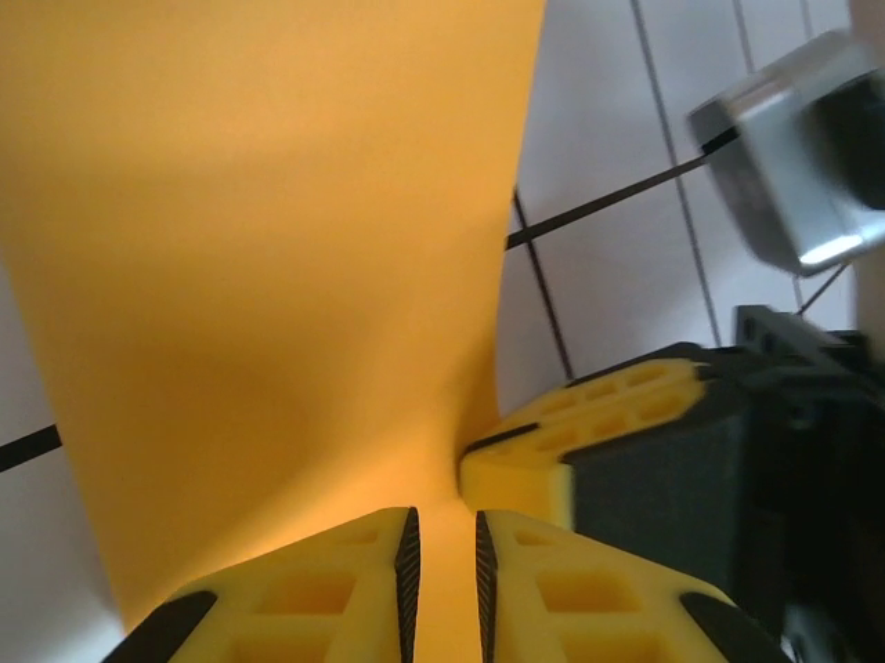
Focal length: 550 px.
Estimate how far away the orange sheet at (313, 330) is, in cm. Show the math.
True span ≈ 10.7 cm
Opposite edges: (29, 330), (492, 330)
Apparent span = 492 - 29 = 463 px
Depth = focal length * true span / apparent span = 550 * 10.7 / 463 = 12.7 cm
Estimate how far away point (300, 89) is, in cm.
12.3
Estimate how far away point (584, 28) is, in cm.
19.3
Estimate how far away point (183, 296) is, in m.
0.105
